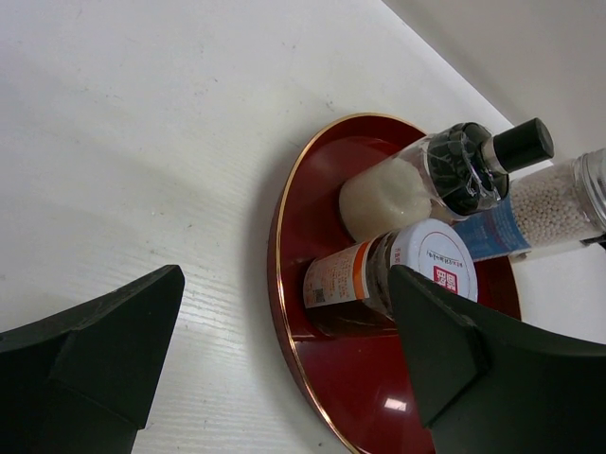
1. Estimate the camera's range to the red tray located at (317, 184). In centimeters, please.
Roughly 29.5 cm from the viewpoint.
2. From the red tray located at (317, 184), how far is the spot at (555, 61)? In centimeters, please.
roughly 45.2 cm
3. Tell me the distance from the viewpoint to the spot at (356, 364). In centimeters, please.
26.8 cm, roughly.
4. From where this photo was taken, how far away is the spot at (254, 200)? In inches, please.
It's roughly 10.2 in from the lens.
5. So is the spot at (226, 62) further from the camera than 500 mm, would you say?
No.
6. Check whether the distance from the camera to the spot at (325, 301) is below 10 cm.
No.
